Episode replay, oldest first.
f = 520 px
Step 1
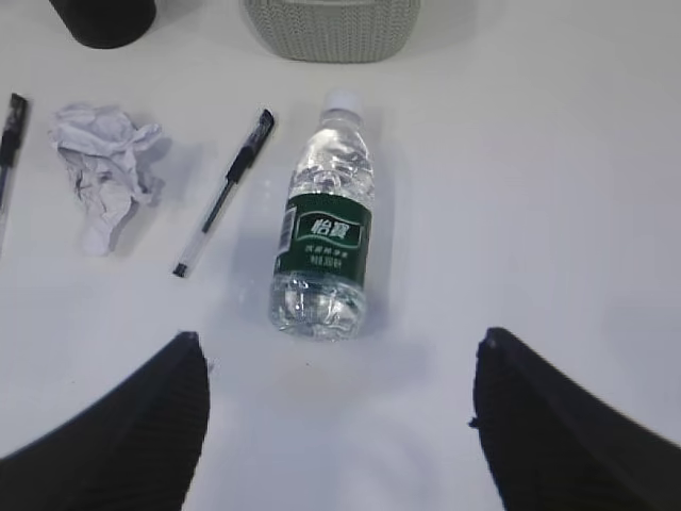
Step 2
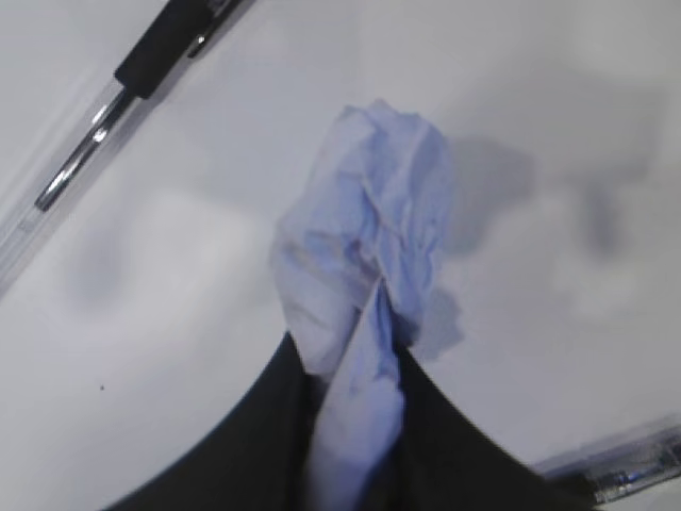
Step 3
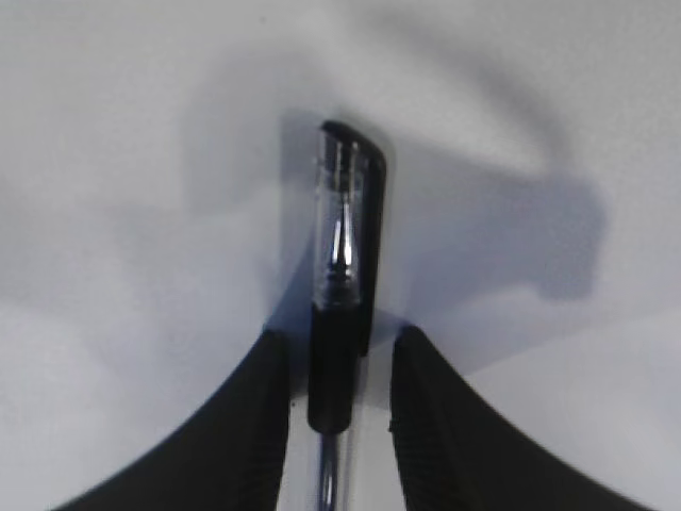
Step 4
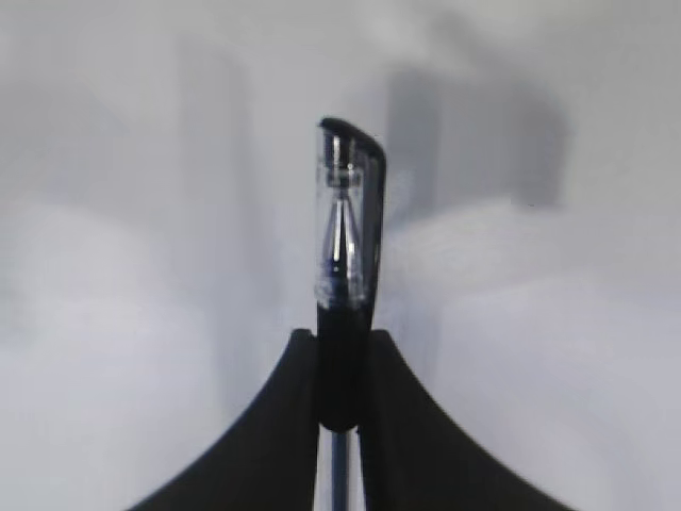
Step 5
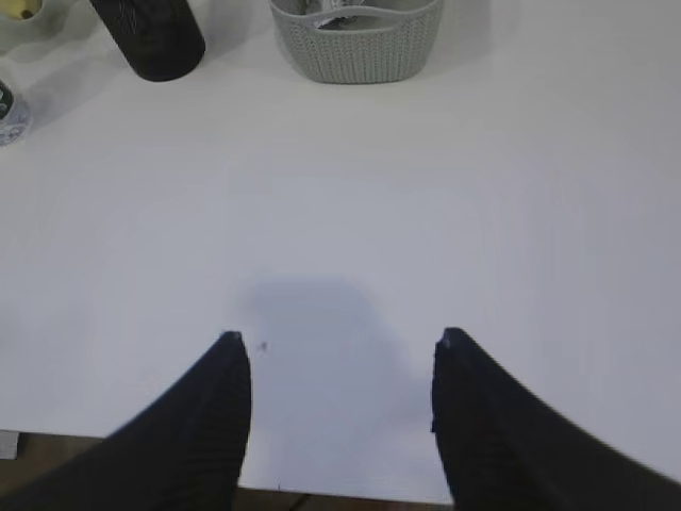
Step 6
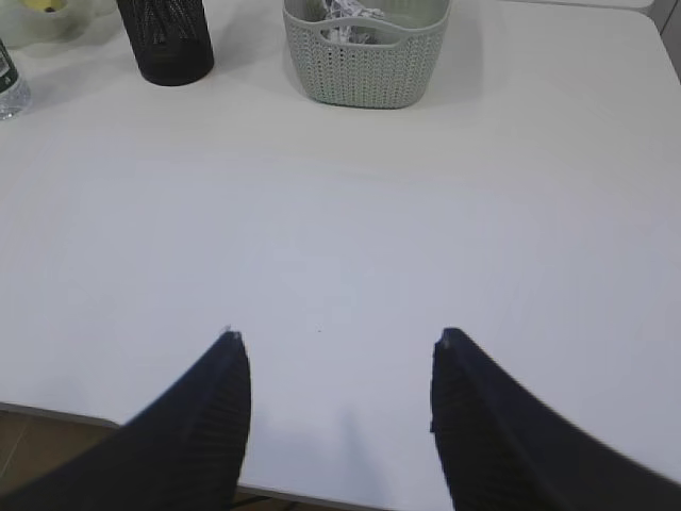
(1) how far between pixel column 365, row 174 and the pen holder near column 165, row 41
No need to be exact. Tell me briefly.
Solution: Somewhere around 24 centimetres.
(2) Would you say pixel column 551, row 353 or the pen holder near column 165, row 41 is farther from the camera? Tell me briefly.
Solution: Probably the pen holder near column 165, row 41.
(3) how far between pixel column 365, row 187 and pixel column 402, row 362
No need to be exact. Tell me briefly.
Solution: Approximately 16 centimetres.
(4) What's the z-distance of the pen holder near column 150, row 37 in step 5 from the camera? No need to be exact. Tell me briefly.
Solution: 48 centimetres from the camera.
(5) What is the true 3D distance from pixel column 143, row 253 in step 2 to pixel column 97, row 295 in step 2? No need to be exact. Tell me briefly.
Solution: Roughly 2 centimetres in a straight line.
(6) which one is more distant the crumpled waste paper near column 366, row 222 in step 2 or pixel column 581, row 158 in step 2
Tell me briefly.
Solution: Farther: pixel column 581, row 158 in step 2
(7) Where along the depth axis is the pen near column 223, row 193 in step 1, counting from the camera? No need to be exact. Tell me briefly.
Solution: About 40 centimetres from the camera.
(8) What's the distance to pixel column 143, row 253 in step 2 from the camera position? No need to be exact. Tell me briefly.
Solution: About 16 centimetres from the camera.
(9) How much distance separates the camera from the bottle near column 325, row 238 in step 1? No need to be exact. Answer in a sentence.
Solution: I'd say 32 centimetres.
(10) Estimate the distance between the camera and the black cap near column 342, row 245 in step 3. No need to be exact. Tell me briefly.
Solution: Approximately 10 centimetres.
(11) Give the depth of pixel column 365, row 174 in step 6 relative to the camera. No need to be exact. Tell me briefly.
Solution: Estimated at 46 centimetres.
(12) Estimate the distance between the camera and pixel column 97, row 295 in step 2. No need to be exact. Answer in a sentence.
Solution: It's 16 centimetres away.
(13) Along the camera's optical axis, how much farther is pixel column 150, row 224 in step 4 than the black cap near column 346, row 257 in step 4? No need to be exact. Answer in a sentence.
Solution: Pixel column 150, row 224 in step 4 is farther by 4 centimetres.
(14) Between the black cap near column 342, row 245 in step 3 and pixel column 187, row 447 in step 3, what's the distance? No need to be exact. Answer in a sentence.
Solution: The distance is about 4 centimetres.
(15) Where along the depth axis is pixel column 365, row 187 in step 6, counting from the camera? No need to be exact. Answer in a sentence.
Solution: I'd say 45 centimetres.
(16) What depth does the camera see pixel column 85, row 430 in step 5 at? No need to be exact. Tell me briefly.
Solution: Roughly 38 centimetres from the viewpoint.
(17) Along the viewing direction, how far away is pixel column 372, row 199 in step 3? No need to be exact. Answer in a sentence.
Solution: The camera is 10 centimetres from pixel column 372, row 199 in step 3.
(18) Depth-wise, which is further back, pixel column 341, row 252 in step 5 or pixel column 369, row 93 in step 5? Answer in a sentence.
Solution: That would be pixel column 369, row 93 in step 5.
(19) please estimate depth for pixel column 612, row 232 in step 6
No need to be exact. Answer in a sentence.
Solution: The depth is 42 centimetres.
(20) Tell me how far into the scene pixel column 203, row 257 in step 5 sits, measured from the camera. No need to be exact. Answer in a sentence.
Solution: The depth is 44 centimetres.
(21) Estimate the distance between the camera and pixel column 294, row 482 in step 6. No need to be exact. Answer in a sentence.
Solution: Its depth is about 31 centimetres.
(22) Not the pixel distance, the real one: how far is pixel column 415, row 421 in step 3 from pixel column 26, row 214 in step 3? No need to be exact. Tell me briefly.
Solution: Looks like 9 centimetres.
